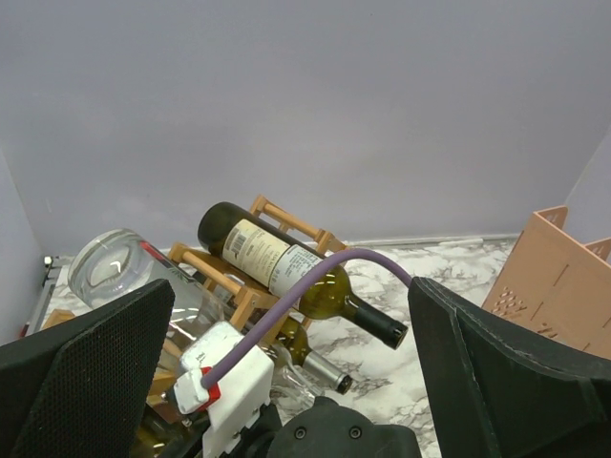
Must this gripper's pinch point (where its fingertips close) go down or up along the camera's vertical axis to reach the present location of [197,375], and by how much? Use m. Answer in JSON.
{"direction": "down", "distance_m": 0.059}

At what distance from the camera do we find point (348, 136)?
2.587 ft

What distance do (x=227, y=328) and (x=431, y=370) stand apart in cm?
15.7

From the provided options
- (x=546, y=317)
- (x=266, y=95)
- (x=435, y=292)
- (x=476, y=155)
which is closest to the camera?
(x=435, y=292)

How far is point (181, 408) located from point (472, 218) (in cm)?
91.0

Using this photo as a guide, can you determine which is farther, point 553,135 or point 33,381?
point 553,135

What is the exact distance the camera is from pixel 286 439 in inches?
7.92

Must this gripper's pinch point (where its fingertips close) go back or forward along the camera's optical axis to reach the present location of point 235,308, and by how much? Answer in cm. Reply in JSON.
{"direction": "forward", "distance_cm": 33.6}

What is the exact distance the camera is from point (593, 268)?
531mm

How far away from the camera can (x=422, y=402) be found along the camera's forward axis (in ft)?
2.091

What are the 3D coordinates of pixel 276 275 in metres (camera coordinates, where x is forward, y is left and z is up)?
(0.486, 0.034, -0.054)

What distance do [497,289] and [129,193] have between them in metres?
0.675

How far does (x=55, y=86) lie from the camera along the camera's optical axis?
632 millimetres

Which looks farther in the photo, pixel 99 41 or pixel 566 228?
pixel 566 228

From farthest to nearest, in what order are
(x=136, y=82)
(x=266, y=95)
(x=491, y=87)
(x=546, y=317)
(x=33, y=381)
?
(x=491, y=87)
(x=266, y=95)
(x=136, y=82)
(x=546, y=317)
(x=33, y=381)

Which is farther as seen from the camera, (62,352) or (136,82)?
(136,82)

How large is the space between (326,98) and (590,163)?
2.234ft

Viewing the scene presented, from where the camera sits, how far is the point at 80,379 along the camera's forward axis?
0.087m

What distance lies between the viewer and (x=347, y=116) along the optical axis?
76.1cm

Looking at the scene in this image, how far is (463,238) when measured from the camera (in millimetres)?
1005

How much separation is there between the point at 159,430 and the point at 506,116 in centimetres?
82.0

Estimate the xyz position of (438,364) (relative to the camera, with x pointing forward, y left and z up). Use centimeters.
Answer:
(11.8, -3.8, -3.9)

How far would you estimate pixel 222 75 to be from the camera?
0.672 meters

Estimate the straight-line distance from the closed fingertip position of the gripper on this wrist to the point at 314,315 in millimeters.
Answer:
344

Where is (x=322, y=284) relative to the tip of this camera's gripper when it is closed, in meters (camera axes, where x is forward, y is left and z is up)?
(0.327, -0.025, -0.044)

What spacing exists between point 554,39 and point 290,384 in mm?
758

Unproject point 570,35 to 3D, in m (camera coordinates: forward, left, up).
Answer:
(0.752, -0.488, 0.356)
